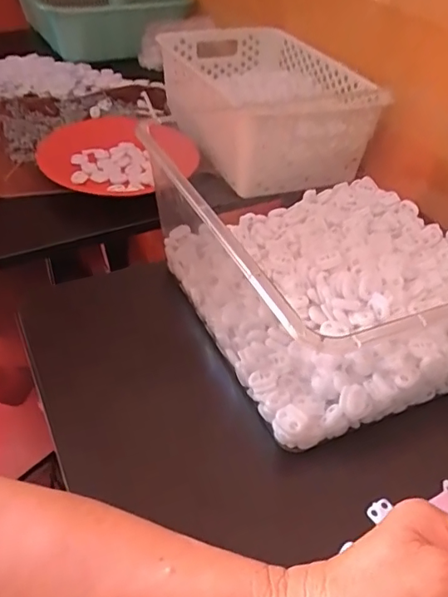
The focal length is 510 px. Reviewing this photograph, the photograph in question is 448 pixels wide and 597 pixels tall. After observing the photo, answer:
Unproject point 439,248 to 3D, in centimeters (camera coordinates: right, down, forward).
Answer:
(20.3, -4.7, 49.3)

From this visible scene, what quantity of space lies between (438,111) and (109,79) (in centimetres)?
54.5

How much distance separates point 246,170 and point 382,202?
0.524ft

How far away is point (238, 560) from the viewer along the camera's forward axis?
0.814 ft

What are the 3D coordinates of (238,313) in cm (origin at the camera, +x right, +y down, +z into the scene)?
(1.2, 1.3, 43.5)

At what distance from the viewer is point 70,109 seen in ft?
2.50

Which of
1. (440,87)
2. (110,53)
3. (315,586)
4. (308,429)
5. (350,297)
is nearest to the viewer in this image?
(315,586)

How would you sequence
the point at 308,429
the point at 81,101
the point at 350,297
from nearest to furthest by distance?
the point at 308,429 → the point at 350,297 → the point at 81,101

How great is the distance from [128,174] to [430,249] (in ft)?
1.20

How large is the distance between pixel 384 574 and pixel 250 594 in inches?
2.36

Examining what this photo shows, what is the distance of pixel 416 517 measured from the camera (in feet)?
0.77

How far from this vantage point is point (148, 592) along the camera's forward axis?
0.24 meters

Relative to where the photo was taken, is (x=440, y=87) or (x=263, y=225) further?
(x=440, y=87)

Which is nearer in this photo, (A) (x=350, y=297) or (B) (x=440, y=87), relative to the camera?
(A) (x=350, y=297)

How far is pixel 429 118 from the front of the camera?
60.7 centimetres

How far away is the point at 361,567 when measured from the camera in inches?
8.83

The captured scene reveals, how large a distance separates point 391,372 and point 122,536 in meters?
0.22

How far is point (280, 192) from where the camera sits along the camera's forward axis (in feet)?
2.12

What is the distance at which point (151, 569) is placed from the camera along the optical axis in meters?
0.24

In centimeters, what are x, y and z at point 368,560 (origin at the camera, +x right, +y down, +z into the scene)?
(6.5, 11.7, 22.5)

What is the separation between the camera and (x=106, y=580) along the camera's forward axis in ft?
0.79

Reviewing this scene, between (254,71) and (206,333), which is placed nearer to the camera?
(206,333)

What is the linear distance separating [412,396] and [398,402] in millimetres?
13
